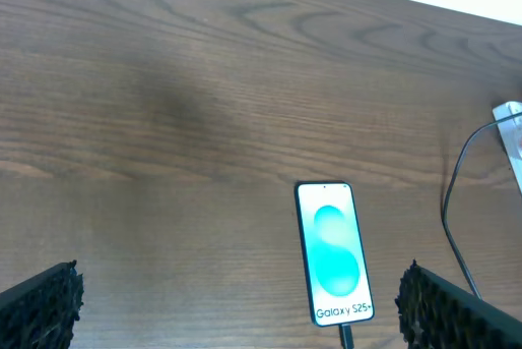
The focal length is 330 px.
In order to align with the phone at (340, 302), should the arm translate left or right?
right

Measured only along the gripper's pointing direction, how far away from the fingertips is the phone? In centimetres, please. Digits only.
19

In the camera on the hand, the phone is how much up or down from the gripper center line? In centimetres, please.
down 22

